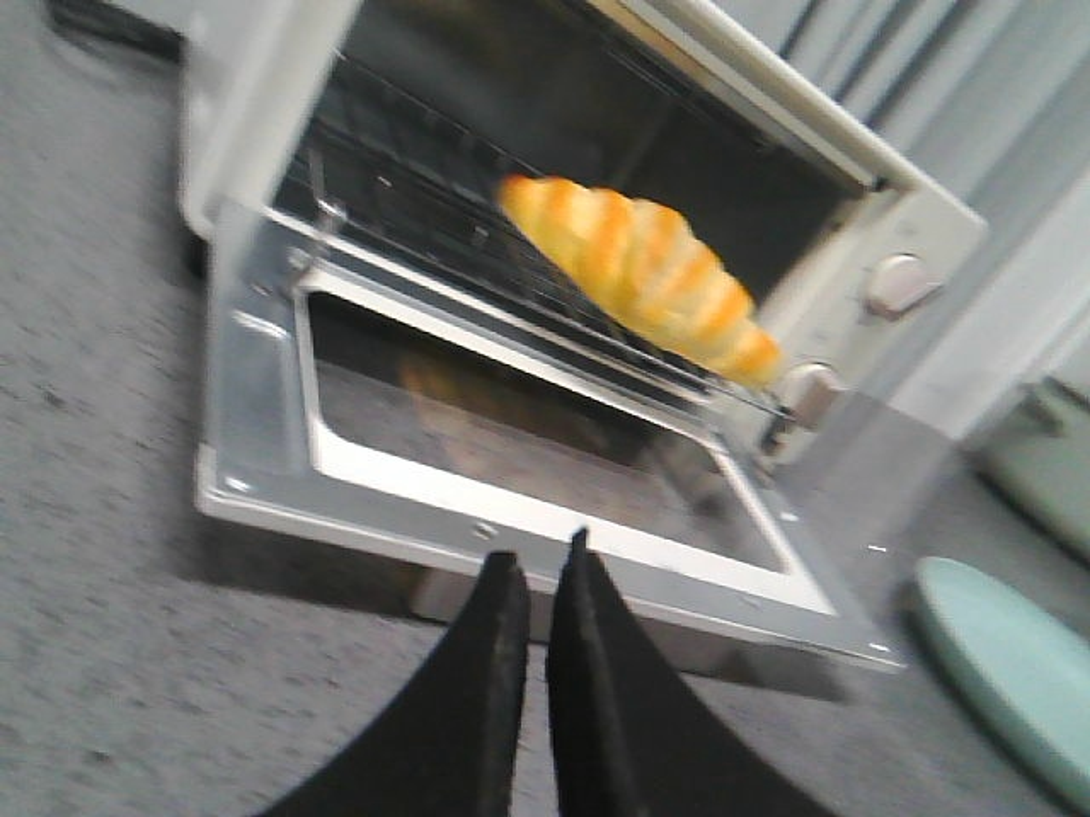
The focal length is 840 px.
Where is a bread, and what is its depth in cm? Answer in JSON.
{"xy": [631, 251], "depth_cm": 35.5}
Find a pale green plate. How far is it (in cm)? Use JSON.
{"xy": [1015, 662], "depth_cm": 50.7}
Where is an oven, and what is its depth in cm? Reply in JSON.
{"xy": [426, 404], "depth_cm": 37.0}
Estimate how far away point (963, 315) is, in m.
1.000
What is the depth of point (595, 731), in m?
0.073
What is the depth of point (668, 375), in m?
0.446
